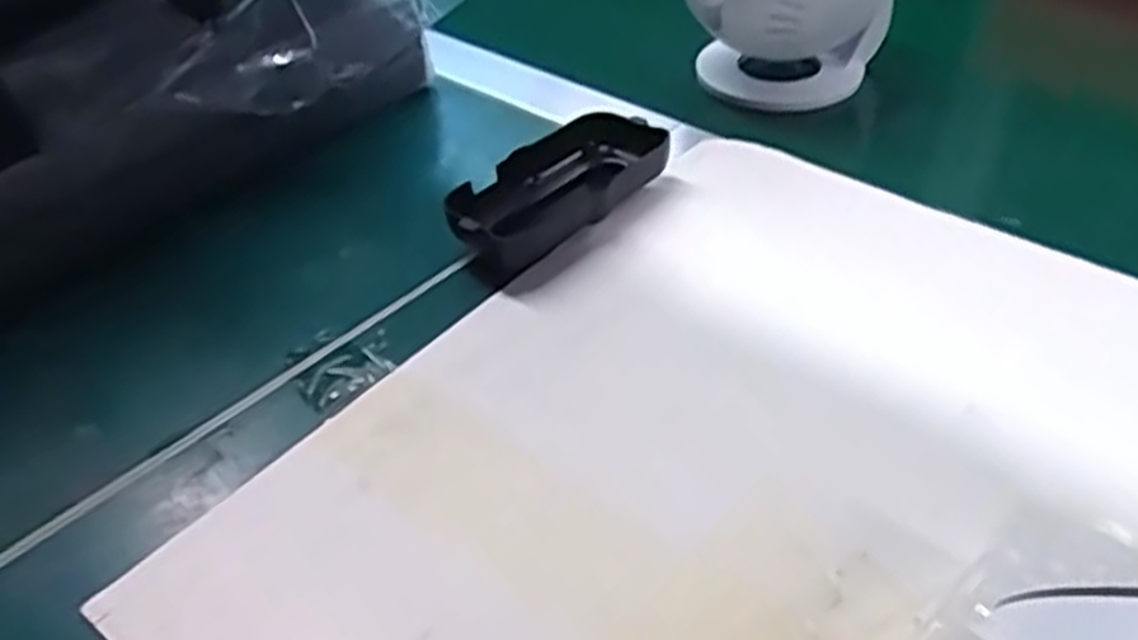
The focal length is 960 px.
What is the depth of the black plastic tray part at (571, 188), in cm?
43.8
